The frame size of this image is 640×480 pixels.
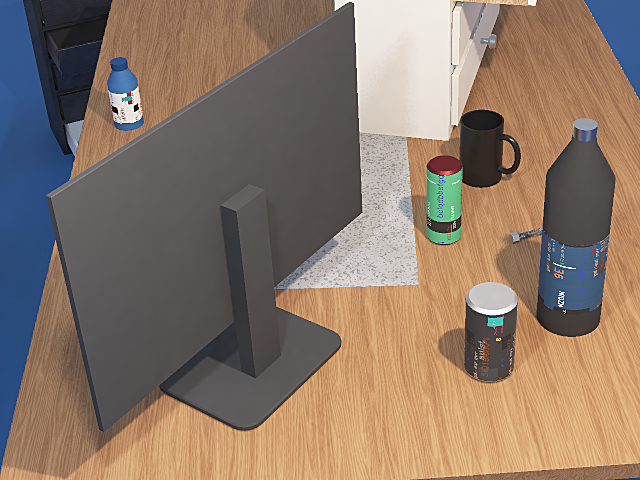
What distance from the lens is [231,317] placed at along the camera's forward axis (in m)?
1.512

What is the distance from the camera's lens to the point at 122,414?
54.58 inches

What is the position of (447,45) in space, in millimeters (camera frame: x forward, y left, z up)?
(1939, -212, 323)

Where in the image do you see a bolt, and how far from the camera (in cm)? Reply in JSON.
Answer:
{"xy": [522, 235], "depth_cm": 178.8}

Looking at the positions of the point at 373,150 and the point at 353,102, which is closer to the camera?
the point at 353,102

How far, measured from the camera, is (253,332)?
59.72 inches

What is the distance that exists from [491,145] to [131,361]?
76.7cm

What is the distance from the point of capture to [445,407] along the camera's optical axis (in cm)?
150.8

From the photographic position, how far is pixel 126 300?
1325 millimetres

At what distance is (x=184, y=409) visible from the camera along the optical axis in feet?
5.024

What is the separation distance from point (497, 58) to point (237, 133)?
1.021 meters

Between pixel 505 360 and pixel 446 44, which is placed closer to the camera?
pixel 505 360

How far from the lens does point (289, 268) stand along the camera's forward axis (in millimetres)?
1591

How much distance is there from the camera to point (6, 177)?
3203 millimetres

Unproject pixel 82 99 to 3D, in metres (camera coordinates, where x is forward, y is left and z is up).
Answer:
(3.202, 0.651, 0.385)

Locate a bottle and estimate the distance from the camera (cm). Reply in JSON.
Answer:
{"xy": [124, 96], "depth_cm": 209.5}

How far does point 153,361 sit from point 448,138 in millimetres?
832

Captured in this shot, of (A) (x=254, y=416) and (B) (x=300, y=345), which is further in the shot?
(B) (x=300, y=345)

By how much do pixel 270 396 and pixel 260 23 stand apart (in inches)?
45.62
